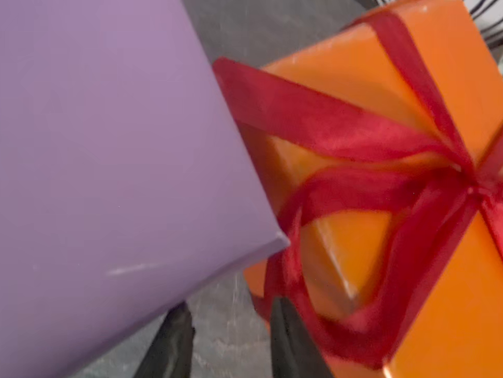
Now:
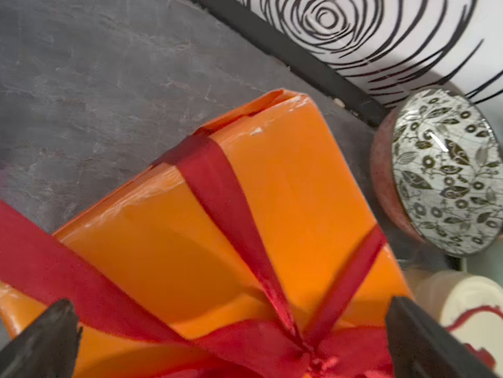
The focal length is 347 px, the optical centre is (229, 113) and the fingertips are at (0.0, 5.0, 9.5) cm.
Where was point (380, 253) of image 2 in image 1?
out of view
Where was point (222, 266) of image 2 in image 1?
[409, 109]
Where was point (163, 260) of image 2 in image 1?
[365, 91]
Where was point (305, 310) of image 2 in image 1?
[473, 158]
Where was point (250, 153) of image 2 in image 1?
[421, 25]
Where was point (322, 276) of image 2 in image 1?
[482, 136]
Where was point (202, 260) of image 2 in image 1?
[393, 100]
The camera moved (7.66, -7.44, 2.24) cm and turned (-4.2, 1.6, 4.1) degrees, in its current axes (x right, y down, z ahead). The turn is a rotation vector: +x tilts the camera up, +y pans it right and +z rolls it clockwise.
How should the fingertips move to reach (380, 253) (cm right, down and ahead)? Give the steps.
In image 1: out of view, so can't triangulate
Estimated depth ~ 15.7 cm
Right of the camera ~ 6.8 cm
Down from the camera ~ 5.9 cm
Offset = (right, down, depth) - fingertips = (6.8, 5.9, 15.7) - (0.0, 5.0, 9.5) = (6.8, 0.9, 6.2) cm
Between the fingers? no
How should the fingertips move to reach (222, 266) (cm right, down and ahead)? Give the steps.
In image 1: (409, 109)
Lens distortion: small
Corrected for the turn = (409, 109) rotated by (4.2, -1.6, -4.1) degrees = (396, 71)
Shift in y = 71 - 266 = -195 px
Pixels from centre = 71 - 113 = -42 px
Depth = (focal length * move down - pixels from centre * move ahead) / shift = (347 * (-7.44) - (-42) * 2.24) / (-195) = (-2581.68 - (-94.08)) / (-195) = -2487.6 / (-195) = 12.8 cm
Right of the camera ~ -0.3 cm
Down from the camera ~ 5.3 cm
Offset = (right, down, depth) - fingertips = (-0.3, 5.3, 12.8) - (0.0, 5.0, 9.5) = (-0.3, 0.3, 3.3) cm
Between the fingers? no
